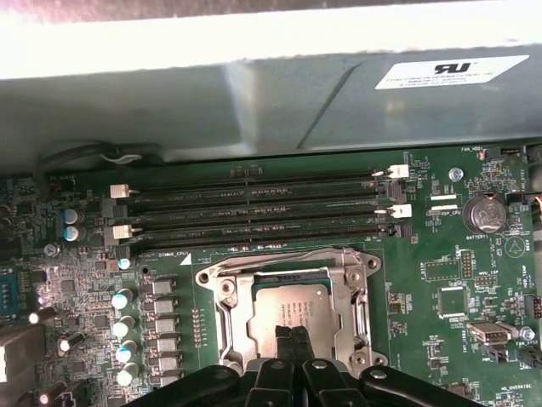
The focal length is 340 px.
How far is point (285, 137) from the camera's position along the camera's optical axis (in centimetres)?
14.0

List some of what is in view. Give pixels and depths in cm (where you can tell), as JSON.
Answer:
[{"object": "thin wire lever", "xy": [280, 257]}, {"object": "cpu cover", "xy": [231, 317], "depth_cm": 18.0}]

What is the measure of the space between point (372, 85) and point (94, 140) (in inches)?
4.42

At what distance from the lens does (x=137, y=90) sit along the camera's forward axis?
0.296 feet

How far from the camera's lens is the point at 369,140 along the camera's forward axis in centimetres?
17.0

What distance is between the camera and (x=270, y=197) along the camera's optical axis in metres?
0.185

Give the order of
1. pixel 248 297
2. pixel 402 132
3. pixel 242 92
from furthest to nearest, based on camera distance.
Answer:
pixel 248 297 → pixel 402 132 → pixel 242 92

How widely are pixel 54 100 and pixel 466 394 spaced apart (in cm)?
24.2

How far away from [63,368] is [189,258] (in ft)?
0.302

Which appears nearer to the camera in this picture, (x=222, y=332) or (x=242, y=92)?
(x=242, y=92)

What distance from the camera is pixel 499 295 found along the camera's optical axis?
0.192 metres

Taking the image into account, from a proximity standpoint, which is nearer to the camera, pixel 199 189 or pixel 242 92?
pixel 242 92

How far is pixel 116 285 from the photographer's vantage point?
0.184m

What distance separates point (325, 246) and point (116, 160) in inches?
4.56

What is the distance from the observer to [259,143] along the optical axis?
154mm

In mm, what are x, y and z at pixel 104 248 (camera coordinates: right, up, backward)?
(-92, -25, -184)

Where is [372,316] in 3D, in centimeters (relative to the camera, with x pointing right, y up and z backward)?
(5.7, -6.4, -18.8)

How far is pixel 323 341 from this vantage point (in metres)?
0.180
